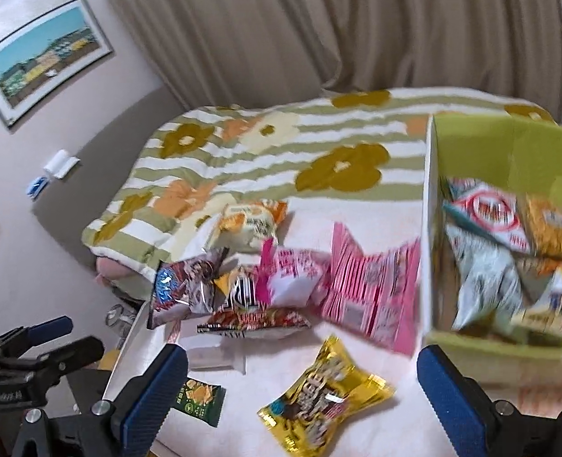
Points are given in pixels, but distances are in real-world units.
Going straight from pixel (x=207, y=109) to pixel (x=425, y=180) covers 154 cm.
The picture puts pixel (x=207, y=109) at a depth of 150 cm.
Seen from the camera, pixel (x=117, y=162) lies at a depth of 124 cm.
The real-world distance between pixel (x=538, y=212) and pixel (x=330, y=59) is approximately 131 cm.
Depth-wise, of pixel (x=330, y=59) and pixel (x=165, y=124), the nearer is pixel (x=330, y=59).
